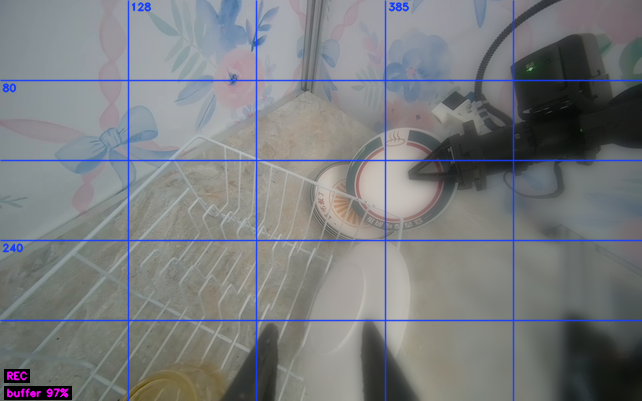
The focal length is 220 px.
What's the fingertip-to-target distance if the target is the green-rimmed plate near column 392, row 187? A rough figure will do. Around 13in.
